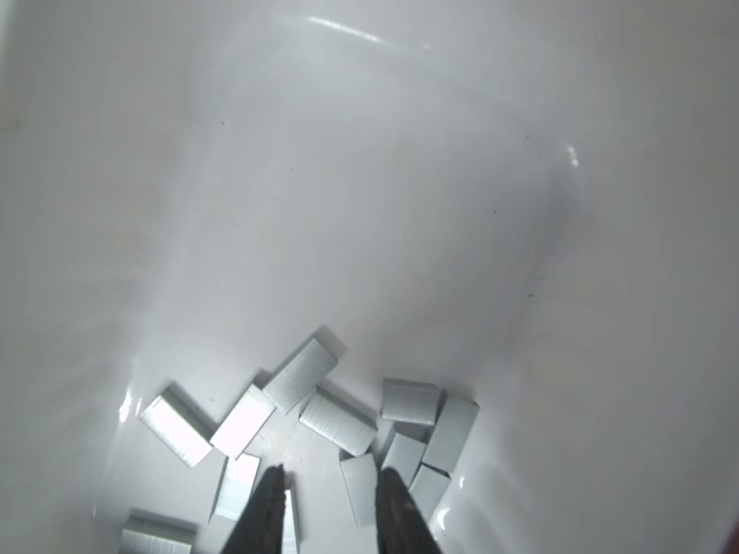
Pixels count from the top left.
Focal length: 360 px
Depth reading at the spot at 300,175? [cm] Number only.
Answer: 12.3
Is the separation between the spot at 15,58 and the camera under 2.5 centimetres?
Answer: No.
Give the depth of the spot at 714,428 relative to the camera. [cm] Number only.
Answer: 8.5
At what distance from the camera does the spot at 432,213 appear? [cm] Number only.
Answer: 12.9
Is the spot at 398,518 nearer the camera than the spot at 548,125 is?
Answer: Yes.
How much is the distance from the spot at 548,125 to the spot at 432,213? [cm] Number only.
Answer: 4.4
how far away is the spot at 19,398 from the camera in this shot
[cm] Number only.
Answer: 8.1
